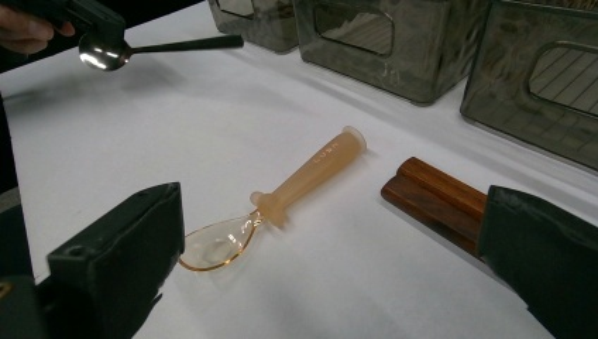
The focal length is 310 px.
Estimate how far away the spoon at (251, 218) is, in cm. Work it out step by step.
True size ≈ 12.8 cm
Opposite edges: (184, 265), (365, 141)
Size in pixels = √((365 - 184)² + (265 - 141)²) = 219 px
Distance = focal length × true size / size in pixels = 310 × 12.8 / 219 = 18.1 cm
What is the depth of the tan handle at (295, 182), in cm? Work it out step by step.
True size ≈ 8.1 cm
Opposite edges: (261, 214), (355, 130)
Size in pixels = √((355 - 261)² + (214 - 130)²) = 126 px
Distance = focal length × true size / size in pixels = 310 × 8.1 / 126 = 19.9 cm
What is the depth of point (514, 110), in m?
0.181
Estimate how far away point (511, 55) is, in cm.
16.7
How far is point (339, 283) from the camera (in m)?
0.145
